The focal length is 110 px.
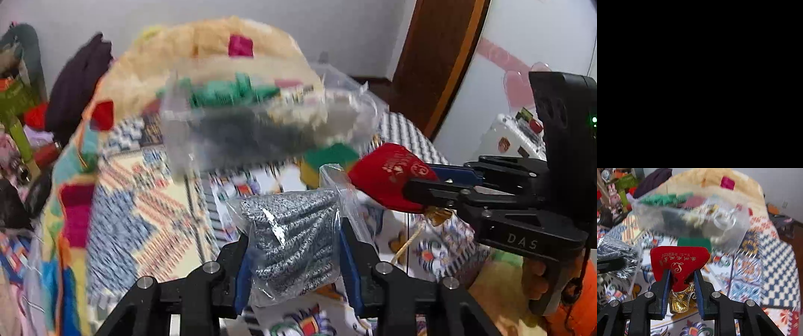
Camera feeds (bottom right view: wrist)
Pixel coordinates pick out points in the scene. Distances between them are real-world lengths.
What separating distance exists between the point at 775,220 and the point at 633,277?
56.44 inches

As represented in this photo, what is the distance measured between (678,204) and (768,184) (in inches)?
61.33

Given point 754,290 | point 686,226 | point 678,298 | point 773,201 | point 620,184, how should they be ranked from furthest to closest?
point 773,201, point 620,184, point 686,226, point 754,290, point 678,298

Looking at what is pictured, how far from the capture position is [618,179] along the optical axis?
1024 mm

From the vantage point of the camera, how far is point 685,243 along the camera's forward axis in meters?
0.21

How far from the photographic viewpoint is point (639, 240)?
24.6 cm

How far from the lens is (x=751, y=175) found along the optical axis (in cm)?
113.0

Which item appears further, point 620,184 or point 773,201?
point 773,201

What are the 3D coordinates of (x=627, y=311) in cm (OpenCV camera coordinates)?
(-4.6, 4.1, 5.8)

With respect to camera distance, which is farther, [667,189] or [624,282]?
[667,189]

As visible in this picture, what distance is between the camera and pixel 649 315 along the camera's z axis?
6.1cm

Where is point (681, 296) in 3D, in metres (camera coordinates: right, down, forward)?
(-0.018, 0.046, 0.112)

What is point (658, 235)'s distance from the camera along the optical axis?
26.2cm

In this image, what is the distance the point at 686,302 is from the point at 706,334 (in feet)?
0.25

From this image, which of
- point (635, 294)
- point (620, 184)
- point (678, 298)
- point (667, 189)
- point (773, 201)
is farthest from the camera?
point (773, 201)

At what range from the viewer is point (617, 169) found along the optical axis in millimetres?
1073

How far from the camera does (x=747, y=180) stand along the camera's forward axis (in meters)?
0.61

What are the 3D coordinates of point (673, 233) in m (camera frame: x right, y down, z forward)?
(-0.059, -0.041, 0.251)

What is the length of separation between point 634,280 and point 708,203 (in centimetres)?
40.3

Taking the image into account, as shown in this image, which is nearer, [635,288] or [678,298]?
[678,298]

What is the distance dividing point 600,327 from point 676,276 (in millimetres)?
85

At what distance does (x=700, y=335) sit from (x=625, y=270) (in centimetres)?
13.8

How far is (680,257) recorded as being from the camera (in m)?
0.12
